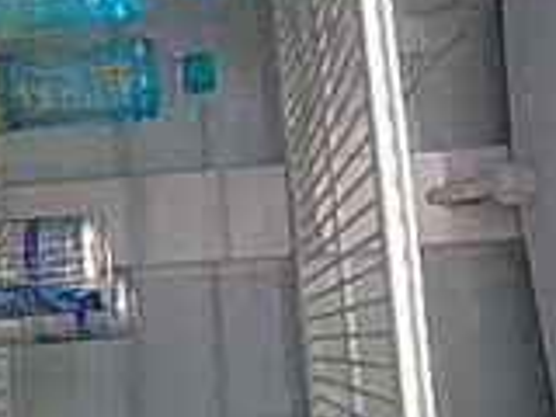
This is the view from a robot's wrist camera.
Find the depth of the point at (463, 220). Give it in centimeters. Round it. 71cm from the camera.
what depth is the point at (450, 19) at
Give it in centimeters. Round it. About 75cm from the camera.
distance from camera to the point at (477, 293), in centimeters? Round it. The camera is 71cm from the point at (477, 293).
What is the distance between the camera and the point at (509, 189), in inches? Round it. It's roughly 27in from the lens.
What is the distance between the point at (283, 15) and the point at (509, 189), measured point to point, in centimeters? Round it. That's roughly 25cm.
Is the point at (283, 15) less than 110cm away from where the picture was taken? yep
